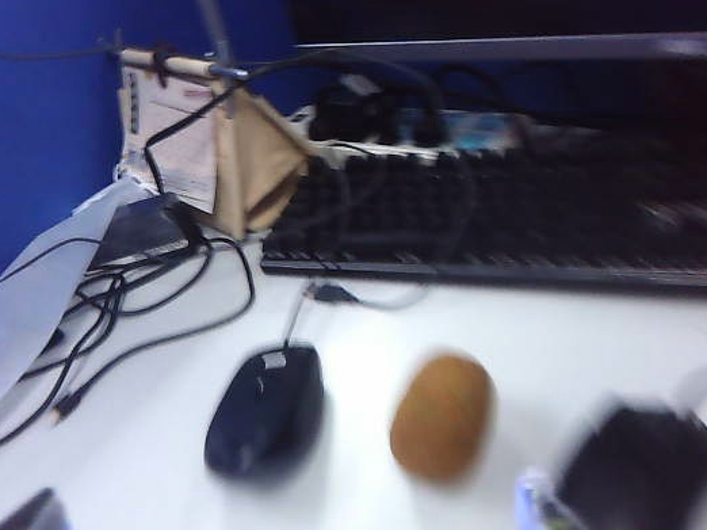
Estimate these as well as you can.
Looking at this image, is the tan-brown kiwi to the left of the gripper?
no
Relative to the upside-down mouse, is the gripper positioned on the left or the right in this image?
right
